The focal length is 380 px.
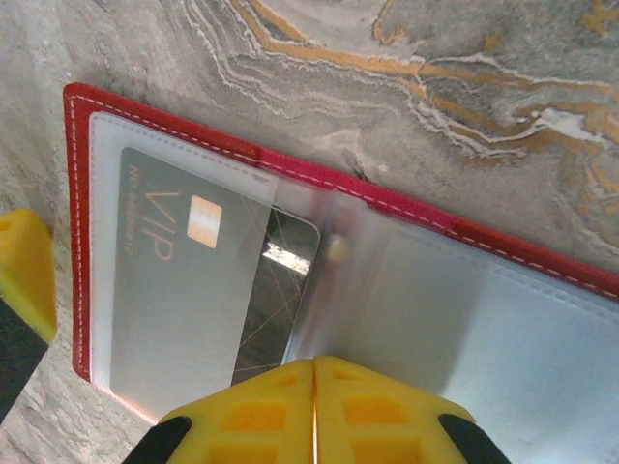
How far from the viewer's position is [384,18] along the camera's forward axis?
0.226 ft

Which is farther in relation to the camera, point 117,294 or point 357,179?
point 117,294

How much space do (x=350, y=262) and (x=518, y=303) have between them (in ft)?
0.11

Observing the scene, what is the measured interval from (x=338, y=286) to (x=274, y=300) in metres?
0.02

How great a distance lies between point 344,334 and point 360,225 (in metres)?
0.03

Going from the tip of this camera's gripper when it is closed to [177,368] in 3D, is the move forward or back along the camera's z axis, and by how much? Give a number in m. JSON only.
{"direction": "forward", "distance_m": 0.026}

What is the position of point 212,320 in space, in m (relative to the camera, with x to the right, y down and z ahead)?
(-0.028, 0.025, 0.106)

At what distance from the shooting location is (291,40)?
0.08 m

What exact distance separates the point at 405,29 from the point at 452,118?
1.8 cm

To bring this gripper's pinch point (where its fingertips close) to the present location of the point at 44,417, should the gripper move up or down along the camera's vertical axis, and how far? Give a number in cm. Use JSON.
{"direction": "down", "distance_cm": 5.1}

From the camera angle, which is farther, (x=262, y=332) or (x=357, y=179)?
(x=262, y=332)

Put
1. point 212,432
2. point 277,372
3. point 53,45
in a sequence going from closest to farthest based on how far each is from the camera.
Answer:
point 212,432 < point 277,372 < point 53,45

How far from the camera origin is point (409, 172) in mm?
76

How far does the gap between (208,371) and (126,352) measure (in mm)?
35

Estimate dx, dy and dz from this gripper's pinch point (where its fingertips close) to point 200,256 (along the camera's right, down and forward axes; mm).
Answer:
(-30, -29, 7)

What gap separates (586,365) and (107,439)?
0.17m

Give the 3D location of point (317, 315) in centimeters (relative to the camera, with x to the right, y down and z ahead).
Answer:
(0.2, 2.0, 9.2)

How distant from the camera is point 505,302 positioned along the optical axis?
0.241 ft

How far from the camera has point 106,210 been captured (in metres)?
0.11

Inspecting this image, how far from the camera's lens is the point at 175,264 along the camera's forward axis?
10.5 cm

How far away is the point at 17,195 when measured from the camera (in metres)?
0.13

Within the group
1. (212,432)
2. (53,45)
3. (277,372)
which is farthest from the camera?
(53,45)

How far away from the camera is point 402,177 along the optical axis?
7.6cm

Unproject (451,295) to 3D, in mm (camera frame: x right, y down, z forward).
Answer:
(29, 13, 77)

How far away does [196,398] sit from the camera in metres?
0.12

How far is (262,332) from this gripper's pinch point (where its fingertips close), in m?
0.02
